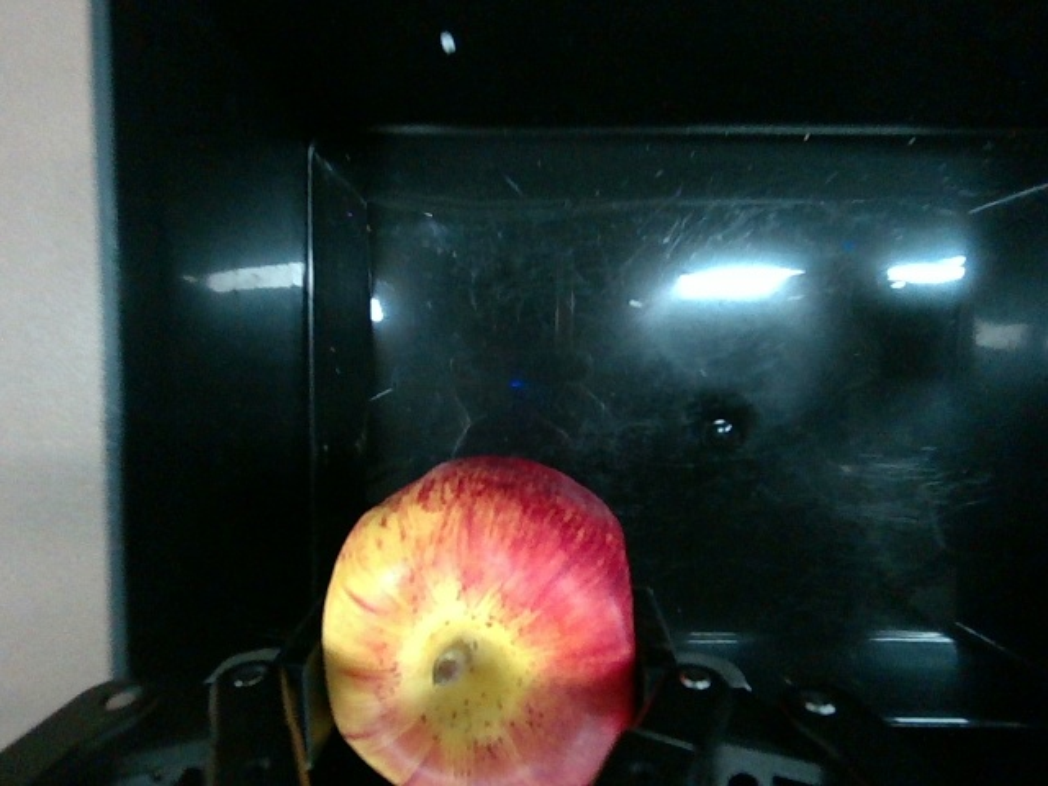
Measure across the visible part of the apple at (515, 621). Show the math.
True size ≈ 6.1 cm
Opposite edges: (323, 621), (632, 621)
Apparent size = 632 - 323 = 309 px
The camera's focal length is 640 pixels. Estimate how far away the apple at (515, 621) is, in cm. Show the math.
Depth = focal length · true size / apparent size = 640 · 6.1 / 309 = 12.6 cm
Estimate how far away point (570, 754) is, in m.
0.12
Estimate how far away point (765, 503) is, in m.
0.23
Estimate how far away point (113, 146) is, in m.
0.13
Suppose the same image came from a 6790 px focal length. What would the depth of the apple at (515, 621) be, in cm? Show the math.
Depth = focal length · true size / apparent size = 6790 · 6.1 / 309 = 134.0 cm
